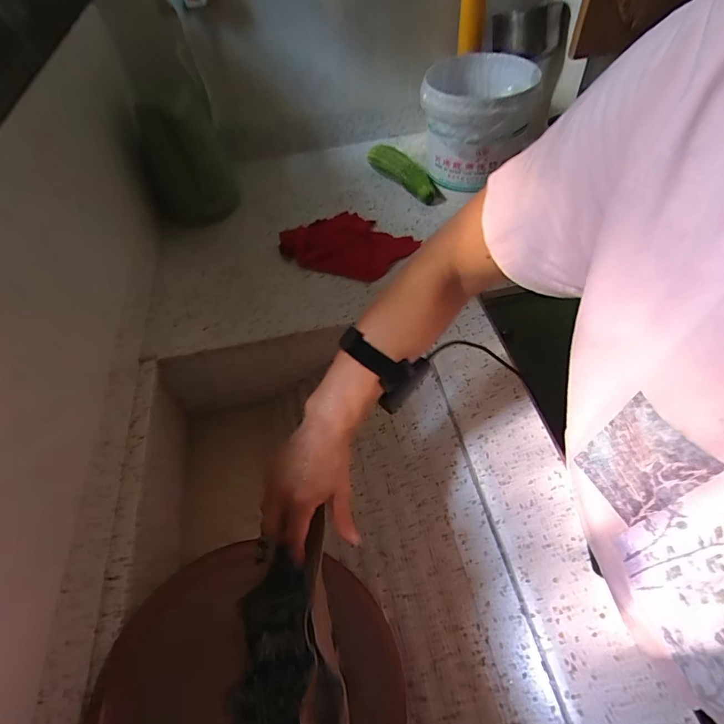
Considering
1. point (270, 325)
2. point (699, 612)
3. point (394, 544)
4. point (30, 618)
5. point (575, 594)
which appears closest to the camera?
point (699, 612)

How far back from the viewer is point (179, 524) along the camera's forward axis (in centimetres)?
69.8

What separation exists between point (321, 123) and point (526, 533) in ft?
3.16

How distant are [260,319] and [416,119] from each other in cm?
68.2

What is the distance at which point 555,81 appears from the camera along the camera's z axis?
36.20 inches

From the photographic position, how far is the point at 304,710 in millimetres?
368

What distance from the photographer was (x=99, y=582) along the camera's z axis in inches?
19.19

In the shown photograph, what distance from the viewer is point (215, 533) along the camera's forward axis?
700 millimetres

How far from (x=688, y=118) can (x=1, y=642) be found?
60.6 cm

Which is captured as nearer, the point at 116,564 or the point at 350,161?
the point at 116,564

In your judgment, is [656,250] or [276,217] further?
[276,217]

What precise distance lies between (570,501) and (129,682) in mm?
570

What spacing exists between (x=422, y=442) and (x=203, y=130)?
2.612 feet

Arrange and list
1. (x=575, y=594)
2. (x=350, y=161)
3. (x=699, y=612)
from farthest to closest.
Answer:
1. (x=350, y=161)
2. (x=575, y=594)
3. (x=699, y=612)

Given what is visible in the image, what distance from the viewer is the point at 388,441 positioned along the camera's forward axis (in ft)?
2.16

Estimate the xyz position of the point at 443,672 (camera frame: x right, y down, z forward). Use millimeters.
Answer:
(92, 349, 493)

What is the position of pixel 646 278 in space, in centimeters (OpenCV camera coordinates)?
(15.1, -4.4, 23.3)

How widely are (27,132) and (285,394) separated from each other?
0.56m

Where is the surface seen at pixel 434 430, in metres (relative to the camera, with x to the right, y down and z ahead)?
(0.103, 0.098, 0.624)

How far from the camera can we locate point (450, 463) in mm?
589

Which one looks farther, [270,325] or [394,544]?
[270,325]

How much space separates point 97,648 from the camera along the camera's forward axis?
0.46 metres

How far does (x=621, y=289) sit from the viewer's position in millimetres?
247
